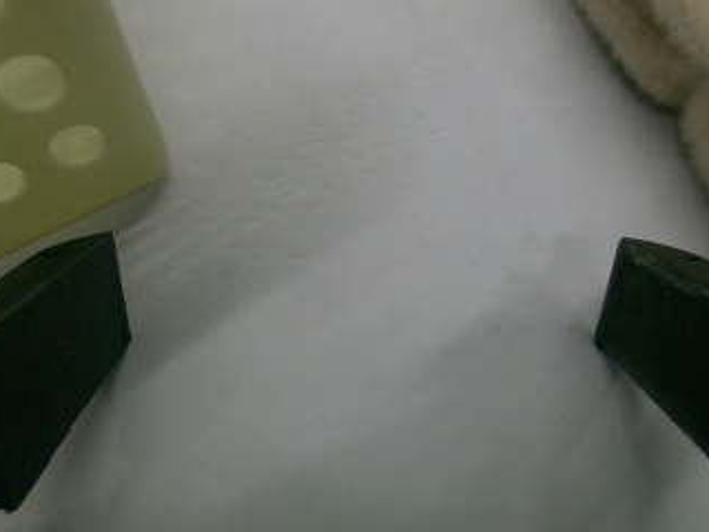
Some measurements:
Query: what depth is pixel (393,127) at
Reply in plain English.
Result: Roughly 11.8 cm from the viewpoint.
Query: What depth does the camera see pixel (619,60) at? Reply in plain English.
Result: Looks like 13.1 cm.
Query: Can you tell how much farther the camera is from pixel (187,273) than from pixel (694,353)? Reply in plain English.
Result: Around 3.1 cm, I think.
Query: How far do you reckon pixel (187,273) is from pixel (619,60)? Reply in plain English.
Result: Roughly 12.4 cm in a straight line.
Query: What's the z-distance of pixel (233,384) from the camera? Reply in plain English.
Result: The depth is 9.0 cm.
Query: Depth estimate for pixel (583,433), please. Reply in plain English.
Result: The depth is 9.1 cm.
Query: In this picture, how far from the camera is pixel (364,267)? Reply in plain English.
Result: Maybe 10.1 cm.
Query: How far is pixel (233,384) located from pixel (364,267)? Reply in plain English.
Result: They're about 3.5 cm apart.
